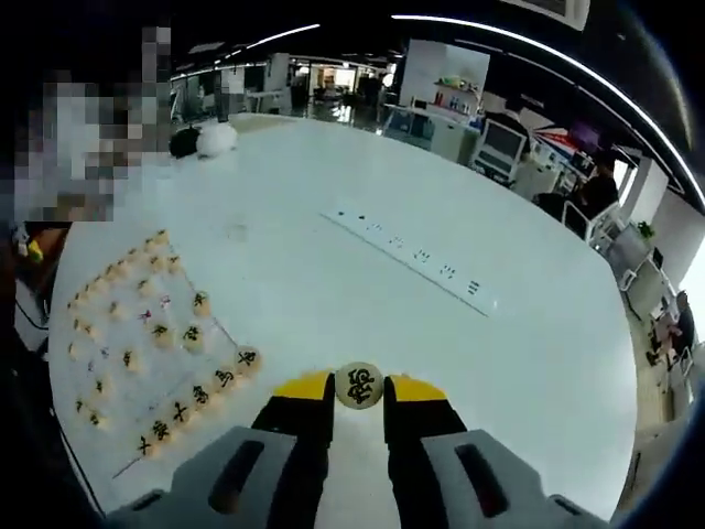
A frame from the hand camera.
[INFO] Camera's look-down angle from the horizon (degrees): 44 degrees
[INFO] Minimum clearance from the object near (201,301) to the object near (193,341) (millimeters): 20mm
